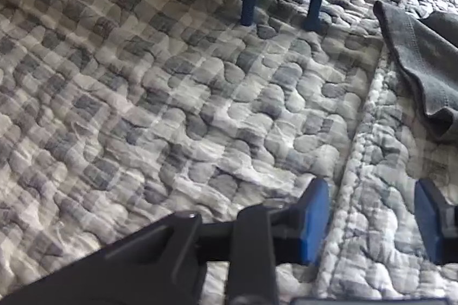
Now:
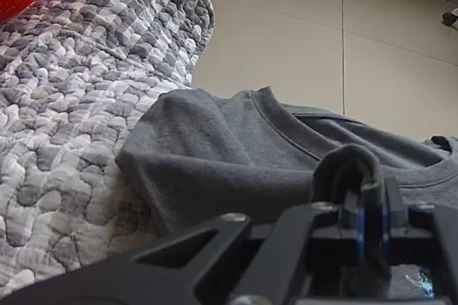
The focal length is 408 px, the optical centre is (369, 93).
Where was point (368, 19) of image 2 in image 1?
out of view
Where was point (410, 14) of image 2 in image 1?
out of view
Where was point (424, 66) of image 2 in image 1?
out of view
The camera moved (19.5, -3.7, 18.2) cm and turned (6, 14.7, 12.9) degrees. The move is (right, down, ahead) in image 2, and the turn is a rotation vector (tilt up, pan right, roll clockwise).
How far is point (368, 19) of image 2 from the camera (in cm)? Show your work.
Same point in image 1: out of view, so can't triangulate
Depth by eye ≈ 153.7 cm
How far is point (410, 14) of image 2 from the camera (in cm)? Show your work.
Same point in image 1: out of view, so can't triangulate
Depth by eye ≈ 173.9 cm
